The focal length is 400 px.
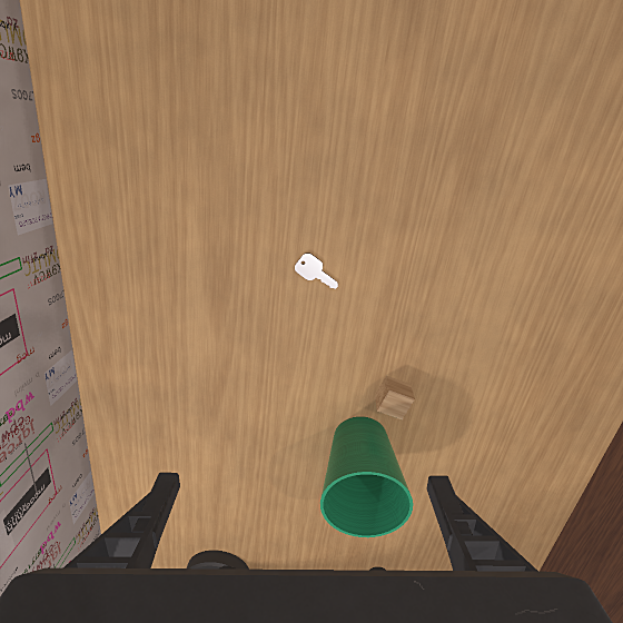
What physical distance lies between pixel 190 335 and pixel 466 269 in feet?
0.915

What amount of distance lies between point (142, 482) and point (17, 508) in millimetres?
285

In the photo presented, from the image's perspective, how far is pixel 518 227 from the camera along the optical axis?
0.351m

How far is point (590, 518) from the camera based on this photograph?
1491 millimetres

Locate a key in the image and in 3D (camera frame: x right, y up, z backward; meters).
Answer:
(314, 269), at (0.003, 0.039, -0.373)

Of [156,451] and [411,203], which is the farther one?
[156,451]

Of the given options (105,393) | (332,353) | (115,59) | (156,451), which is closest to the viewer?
(115,59)

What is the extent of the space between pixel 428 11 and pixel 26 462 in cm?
77.7

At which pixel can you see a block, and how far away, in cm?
(394, 397), 39.8 cm

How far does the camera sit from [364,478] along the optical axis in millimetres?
442

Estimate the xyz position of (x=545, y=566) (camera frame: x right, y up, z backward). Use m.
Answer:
(0.945, -1.030, -1.613)

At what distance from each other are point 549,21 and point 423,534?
549mm

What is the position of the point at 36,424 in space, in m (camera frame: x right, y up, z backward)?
(-0.441, -0.181, -0.640)

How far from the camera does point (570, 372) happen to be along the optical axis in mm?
408

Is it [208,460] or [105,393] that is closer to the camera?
[105,393]

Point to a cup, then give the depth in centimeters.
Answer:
(365, 493), 42.8 centimeters

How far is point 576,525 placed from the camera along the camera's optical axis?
1509mm

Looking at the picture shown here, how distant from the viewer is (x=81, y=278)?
0.393 m

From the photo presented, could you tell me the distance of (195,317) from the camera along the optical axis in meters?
0.404

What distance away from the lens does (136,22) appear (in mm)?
303
